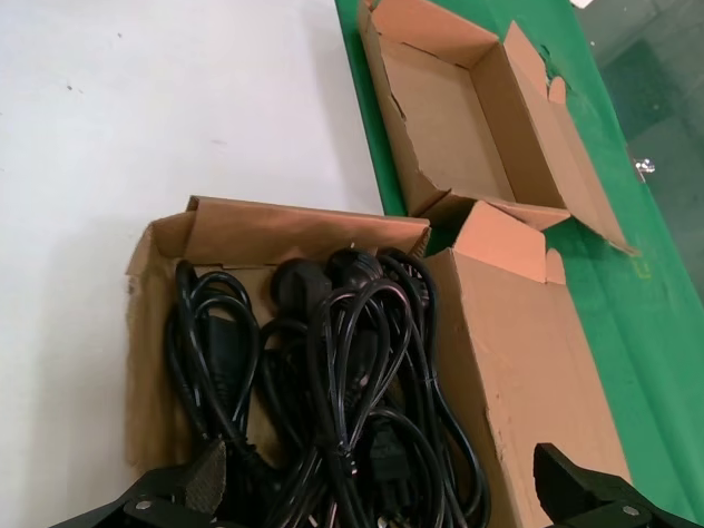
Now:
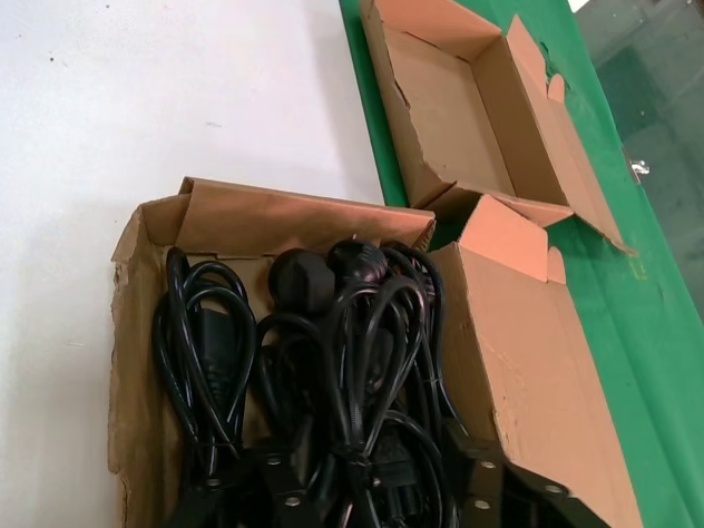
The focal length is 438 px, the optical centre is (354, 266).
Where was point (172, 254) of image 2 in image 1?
[180, 267]
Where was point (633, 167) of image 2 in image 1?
[637, 166]
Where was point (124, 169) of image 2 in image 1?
[136, 188]
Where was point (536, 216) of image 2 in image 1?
[533, 220]
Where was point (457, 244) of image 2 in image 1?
[451, 250]
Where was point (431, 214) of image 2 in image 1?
[426, 221]
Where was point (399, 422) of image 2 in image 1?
[391, 419]
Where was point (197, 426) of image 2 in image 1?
[206, 424]
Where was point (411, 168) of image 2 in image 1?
[408, 177]
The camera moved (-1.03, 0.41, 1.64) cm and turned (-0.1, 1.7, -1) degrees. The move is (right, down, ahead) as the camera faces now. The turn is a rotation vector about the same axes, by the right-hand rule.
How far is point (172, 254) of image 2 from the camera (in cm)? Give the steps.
Match in image 1: (180, 267)
Lens distortion: small
Corrected for the turn = (180, 267) rotated by (0.1, -1.7, 1) degrees = (165, 263)
Shift in y = 263 - 254 = 9 px, too small to triangulate
Estimated depth ≈ 22.1 cm
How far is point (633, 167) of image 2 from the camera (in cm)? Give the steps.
Match in image 1: (637, 166)
Lens distortion: small
Corrected for the turn = (637, 166) rotated by (0.1, -1.7, 1) degrees = (621, 172)
Shift in x = 621 - 633 = -12 px
Pixels from centre = 621 - 354 = 267 px
Depth = (focal length · move right - pixels from centre · move ahead) / shift = (438 · (-1.03) - 267 · 1.64) / (-12) = (-451.14 - 437.88) / (-12) = -889.02 / (-12) = 74.1 cm
